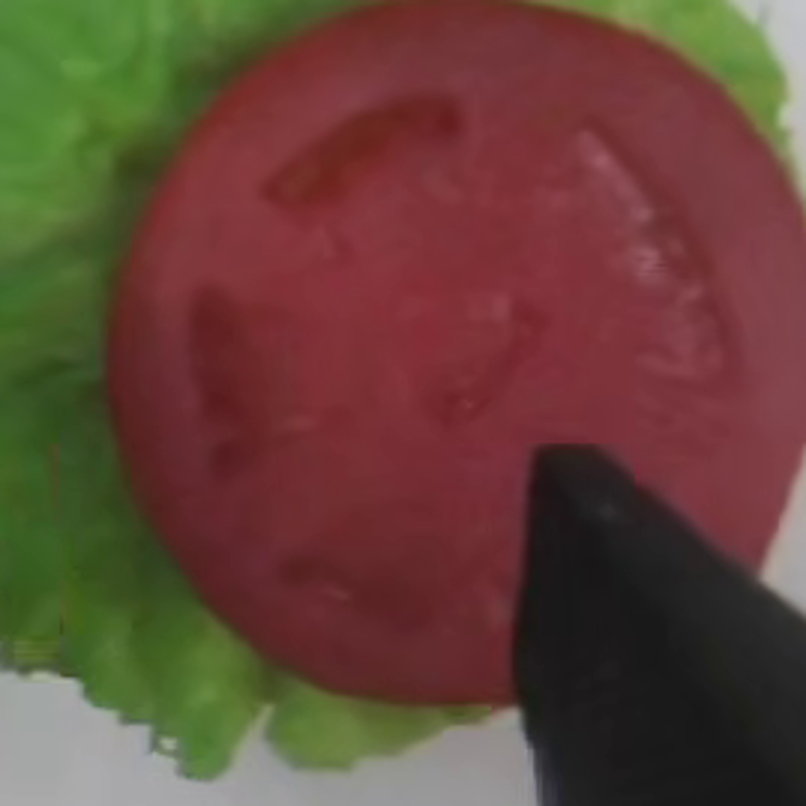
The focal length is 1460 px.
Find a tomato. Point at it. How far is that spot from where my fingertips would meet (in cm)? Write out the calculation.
Where the fingertips would meet: at (255, 553), depth ≈ 12.2 cm
Tomato: at (462, 334), depth ≈ 16.2 cm
Forward = object depth − fingertip depth = 16.2 − 12.2 = 4.0 cm
Right of the fingertips ≈ 2.3 cm
Down from the fingertips ≈ -1.6 cm
Distance = √(forward² + right² + down²) = √(4.0² + 2.3² + (-1.6)²) = 4.9 cm
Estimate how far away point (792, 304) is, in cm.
16.2
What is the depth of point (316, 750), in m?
0.179
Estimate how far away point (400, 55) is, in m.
0.156
